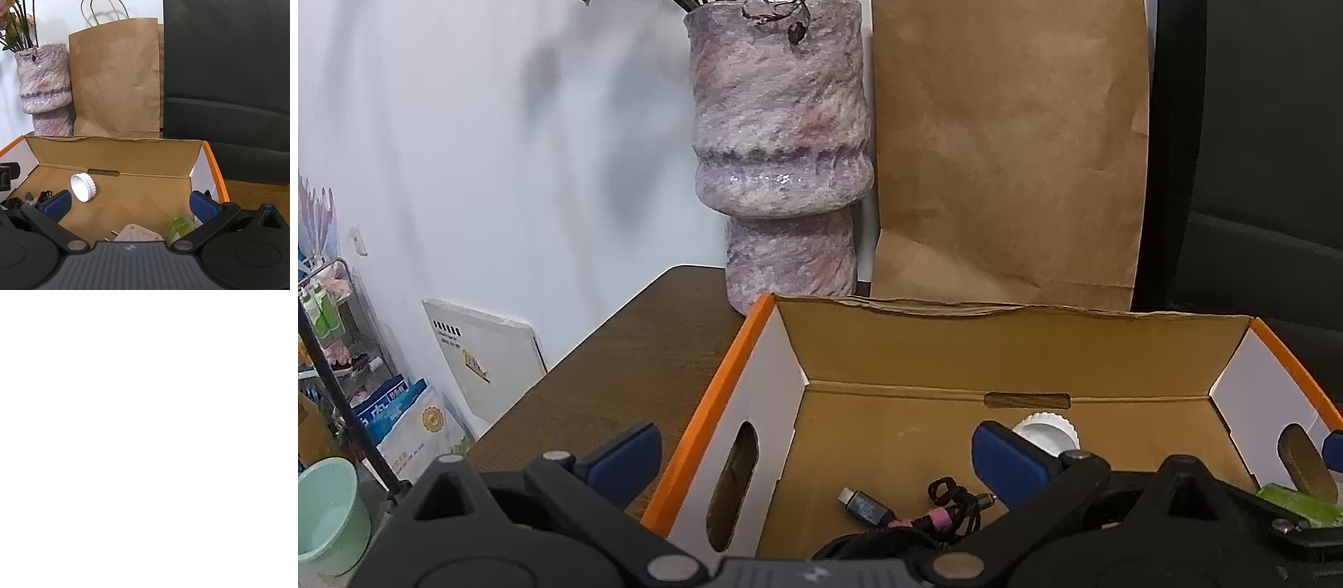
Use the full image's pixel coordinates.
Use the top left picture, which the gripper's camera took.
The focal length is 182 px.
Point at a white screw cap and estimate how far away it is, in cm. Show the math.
Position in the image: (84, 187)
Edge pixels: (76, 173), (90, 199)
Size in the image = √((90 - 76)² + (199 - 173)²) = 30 px
Physical size ≈ 4.1 cm
Distance from the camera = focal length × physical size / size in the image = 182 × 4.1 / 30 = 24.9 cm
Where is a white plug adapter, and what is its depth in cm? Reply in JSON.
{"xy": [136, 234], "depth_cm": 16.5}
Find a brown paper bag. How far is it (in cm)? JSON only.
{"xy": [116, 78], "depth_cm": 32.0}
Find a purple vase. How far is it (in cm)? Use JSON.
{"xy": [45, 87], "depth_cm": 33.5}
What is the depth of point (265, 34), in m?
0.163
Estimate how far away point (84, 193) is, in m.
0.246
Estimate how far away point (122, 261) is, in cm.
4.9
